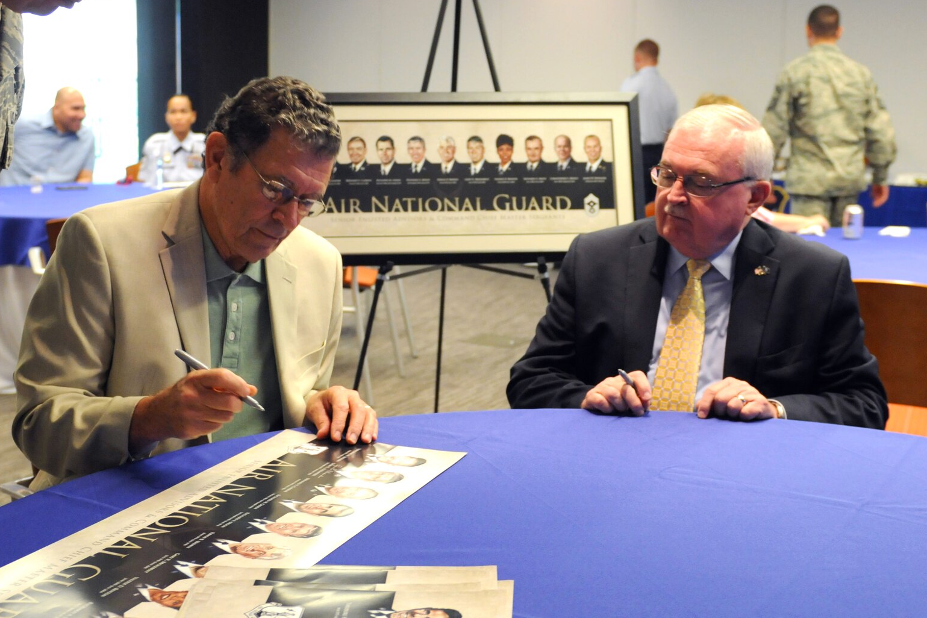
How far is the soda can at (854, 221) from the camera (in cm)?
412.5
